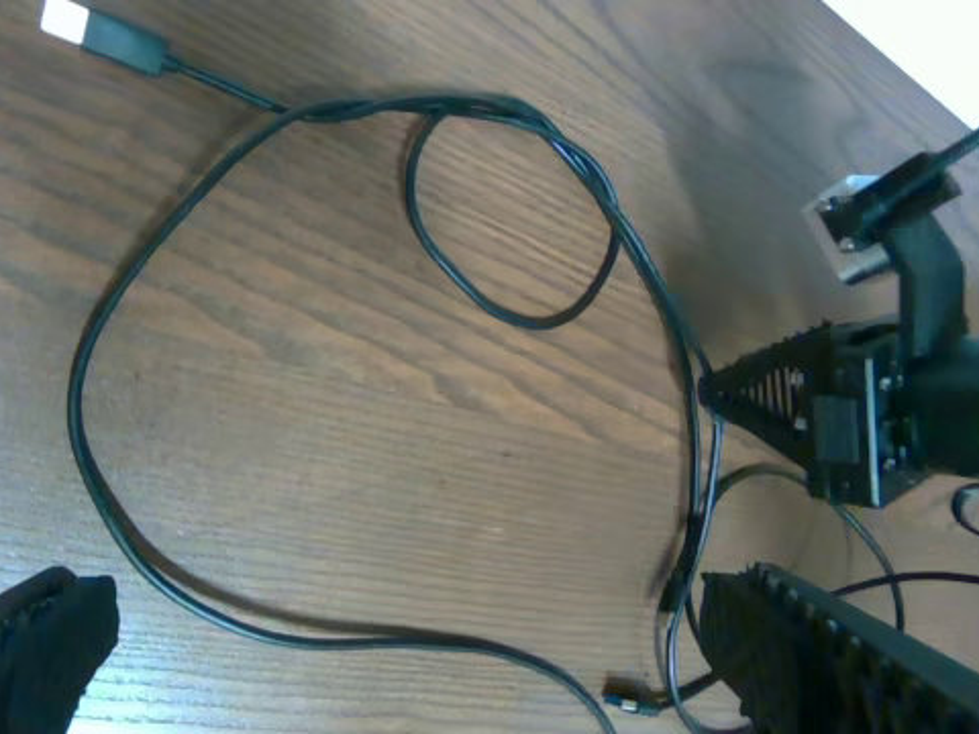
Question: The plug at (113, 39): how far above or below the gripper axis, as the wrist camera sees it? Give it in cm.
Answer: 7.5 up

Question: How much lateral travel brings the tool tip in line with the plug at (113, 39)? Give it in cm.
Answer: 10.9 left

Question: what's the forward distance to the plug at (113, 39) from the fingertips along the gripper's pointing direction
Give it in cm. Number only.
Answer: 19.8

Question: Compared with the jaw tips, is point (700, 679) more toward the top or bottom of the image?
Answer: bottom

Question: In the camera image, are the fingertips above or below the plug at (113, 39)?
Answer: below

